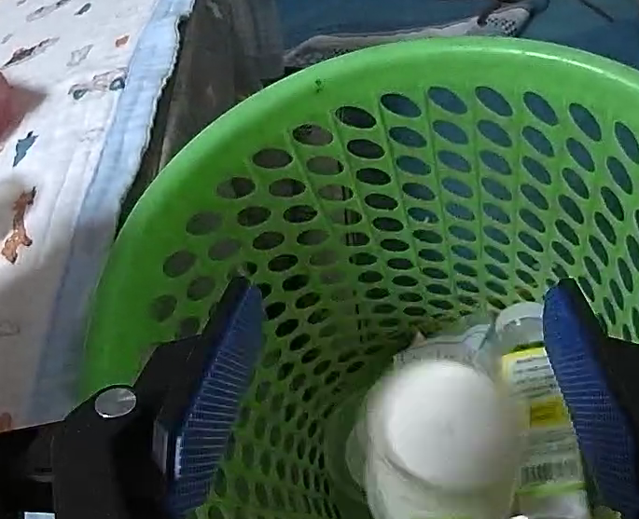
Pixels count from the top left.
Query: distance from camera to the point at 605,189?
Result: 0.254 meters
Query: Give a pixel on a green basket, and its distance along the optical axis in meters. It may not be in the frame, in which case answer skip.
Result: 491,102, 0.260 meters
